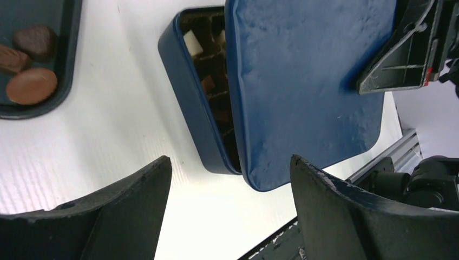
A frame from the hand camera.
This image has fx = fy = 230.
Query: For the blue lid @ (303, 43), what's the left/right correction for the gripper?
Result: Right: 0.064 m
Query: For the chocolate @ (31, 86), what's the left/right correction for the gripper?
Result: Left: 0.163 m
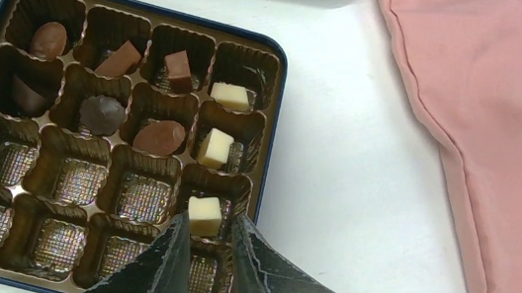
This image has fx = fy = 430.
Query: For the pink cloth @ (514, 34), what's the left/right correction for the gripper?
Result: Right: 0.239 m
